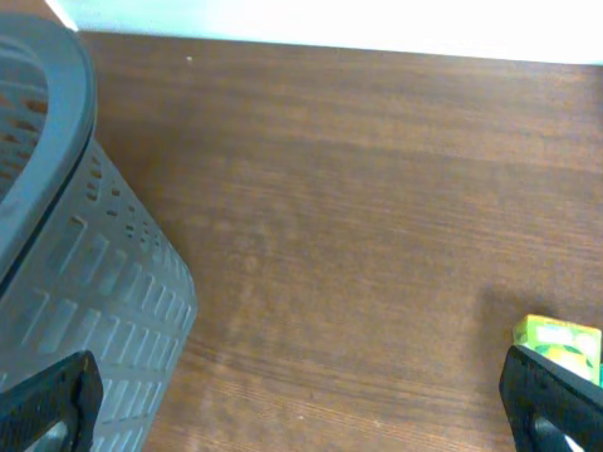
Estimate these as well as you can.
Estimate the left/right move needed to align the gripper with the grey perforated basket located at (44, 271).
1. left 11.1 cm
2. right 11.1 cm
1
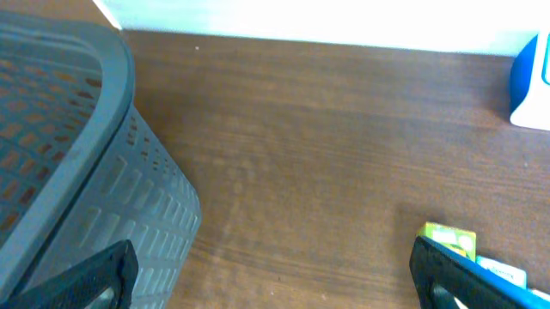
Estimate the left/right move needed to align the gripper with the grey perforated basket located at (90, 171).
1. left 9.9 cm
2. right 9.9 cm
1
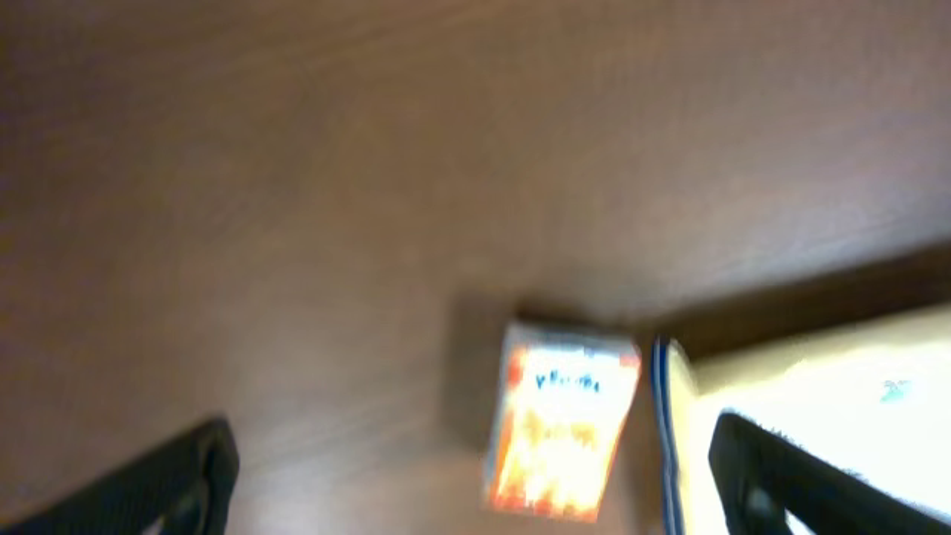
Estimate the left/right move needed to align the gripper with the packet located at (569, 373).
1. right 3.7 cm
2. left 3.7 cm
1
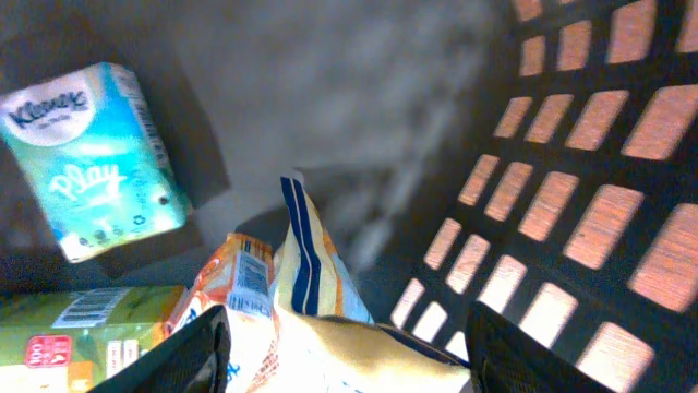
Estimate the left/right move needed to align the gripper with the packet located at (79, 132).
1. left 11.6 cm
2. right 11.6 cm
1
